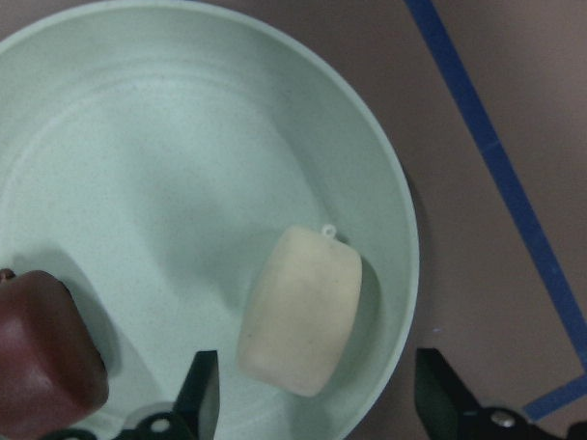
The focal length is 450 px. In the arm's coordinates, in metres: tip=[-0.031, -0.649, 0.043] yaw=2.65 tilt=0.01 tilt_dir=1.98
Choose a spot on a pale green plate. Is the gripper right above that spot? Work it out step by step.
Pale green plate: at (153, 135)
Going straight down, the gripper lands at: (314, 367)
Error right in the image ~ -0.065 m
Error up in the image ~ 0.085 m
Image right, in the arm's axes = (cos(yaw), sin(yaw)) = (cos(2.65), sin(2.65)) = (-0.882, 0.472)
Image up, in the arm's axes = (-sin(yaw), cos(yaw)) = (-0.472, -0.882)
Move = error right * image right + error up * image up = -0.065 * (-0.882, 0.472) + 0.085 * (-0.472, -0.882) = (0.017, -0.106) m
Target = tip + move = (-0.031, -0.649) + (0.017, -0.106) = (-0.014, -0.755) m
Length of the move = sqrt(0.017**2 + (-0.106)**2) = 0.107 m
Lined up (within 0.02 m)? 0.107 >= 0.02, so no
